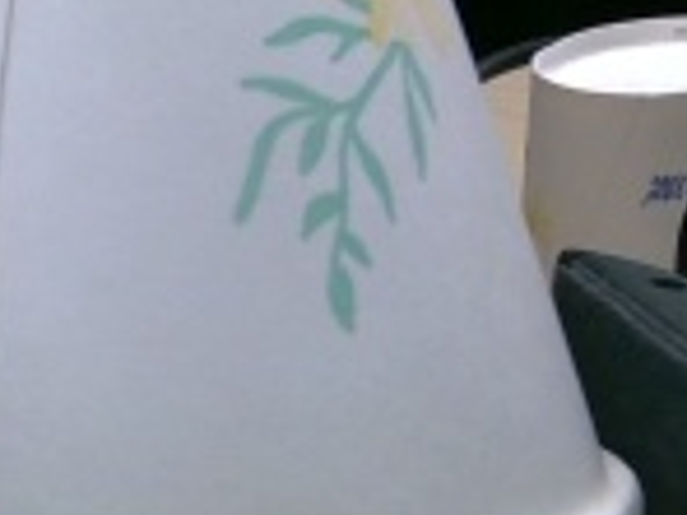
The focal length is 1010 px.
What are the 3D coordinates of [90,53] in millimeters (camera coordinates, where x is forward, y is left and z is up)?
(61, 16, 13)

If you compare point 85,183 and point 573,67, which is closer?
point 85,183

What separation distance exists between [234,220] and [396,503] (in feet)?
0.07

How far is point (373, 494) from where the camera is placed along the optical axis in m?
0.07

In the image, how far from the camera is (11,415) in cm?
7.3

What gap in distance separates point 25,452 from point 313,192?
29mm

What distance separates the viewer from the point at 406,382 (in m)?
0.07

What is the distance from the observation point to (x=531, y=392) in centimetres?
7.4

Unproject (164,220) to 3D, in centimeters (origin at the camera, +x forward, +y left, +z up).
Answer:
(6.3, 1.1, 0.2)

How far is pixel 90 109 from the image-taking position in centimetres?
6.2

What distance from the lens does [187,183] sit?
63mm

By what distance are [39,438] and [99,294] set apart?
0.02 m

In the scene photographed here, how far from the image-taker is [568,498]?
2.94 inches

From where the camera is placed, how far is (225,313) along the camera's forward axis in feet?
0.21

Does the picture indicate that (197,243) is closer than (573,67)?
Yes

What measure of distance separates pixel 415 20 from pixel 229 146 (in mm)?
21

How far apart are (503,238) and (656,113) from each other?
0.510ft

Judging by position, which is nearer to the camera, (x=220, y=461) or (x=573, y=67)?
(x=220, y=461)

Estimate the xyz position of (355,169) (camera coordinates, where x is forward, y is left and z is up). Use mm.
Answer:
(67, 0, 6)

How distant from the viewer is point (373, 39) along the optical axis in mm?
69

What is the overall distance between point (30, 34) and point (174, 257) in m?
0.02
